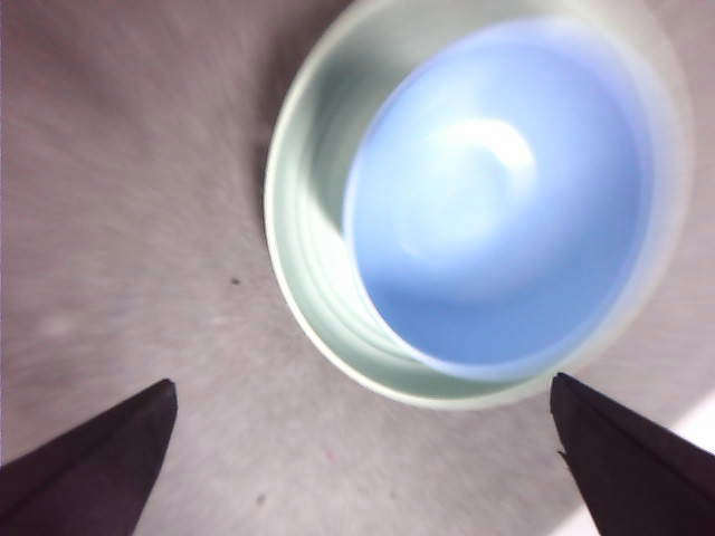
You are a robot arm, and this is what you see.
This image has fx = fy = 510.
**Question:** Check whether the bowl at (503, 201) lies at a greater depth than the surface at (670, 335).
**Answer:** nope

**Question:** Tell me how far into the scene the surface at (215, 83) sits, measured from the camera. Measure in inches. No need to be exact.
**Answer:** 8in

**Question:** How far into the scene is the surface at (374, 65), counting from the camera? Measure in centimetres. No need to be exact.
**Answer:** 22cm

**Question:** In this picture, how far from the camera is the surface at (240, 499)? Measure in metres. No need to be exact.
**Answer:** 0.27m

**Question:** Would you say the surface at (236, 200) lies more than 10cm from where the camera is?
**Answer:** yep

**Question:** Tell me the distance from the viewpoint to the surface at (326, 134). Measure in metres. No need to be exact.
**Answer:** 0.22m

